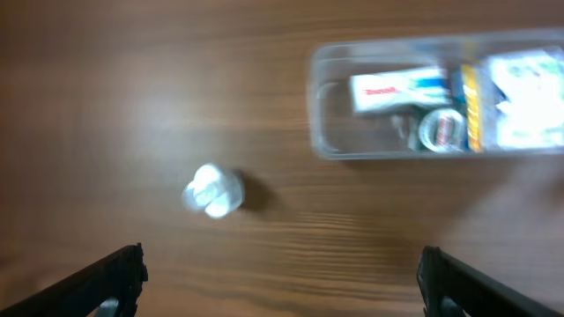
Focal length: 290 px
Measured sideways from the fingers, the position of the container at <351, 136> is 4 inches to the right.
For the fingertips to be even with the container at <351, 136>, the arm must advance 12 inches.
